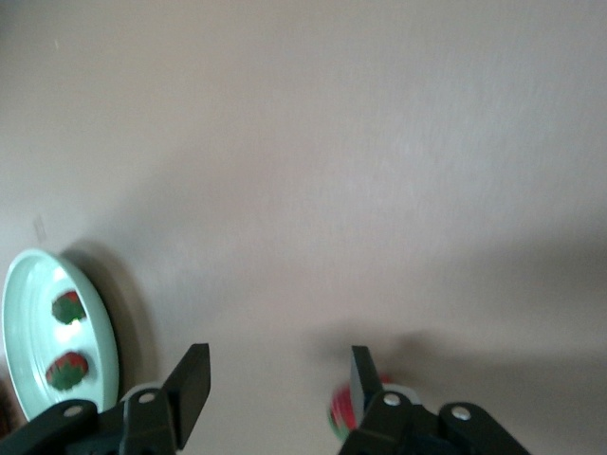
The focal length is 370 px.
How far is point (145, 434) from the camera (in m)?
0.093
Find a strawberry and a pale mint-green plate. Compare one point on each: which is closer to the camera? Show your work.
Strawberry: pixel (68, 369), depth ≈ 36.0 cm
Pale mint-green plate: pixel (39, 277), depth ≈ 39.9 cm
Compare the depths: 36.0 < 39.9
Closer: strawberry
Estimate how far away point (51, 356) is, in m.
0.416
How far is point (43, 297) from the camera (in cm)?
40.7
